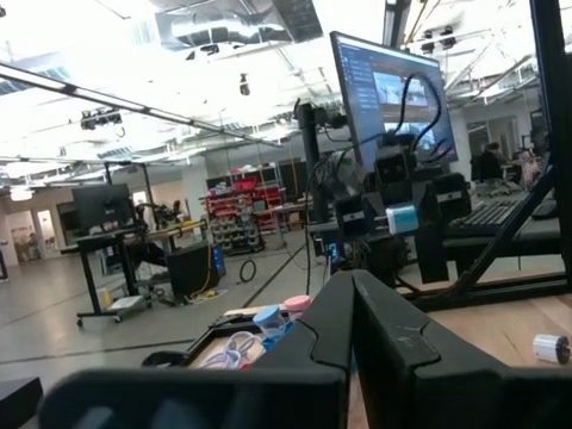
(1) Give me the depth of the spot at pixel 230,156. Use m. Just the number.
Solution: 5.64
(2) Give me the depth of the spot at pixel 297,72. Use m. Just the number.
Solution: 5.11
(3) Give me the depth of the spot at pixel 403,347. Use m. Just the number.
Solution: 0.06
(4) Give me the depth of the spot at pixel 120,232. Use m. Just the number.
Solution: 3.90
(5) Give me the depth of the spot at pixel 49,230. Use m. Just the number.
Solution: 5.93
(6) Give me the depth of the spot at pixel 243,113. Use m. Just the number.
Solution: 5.40
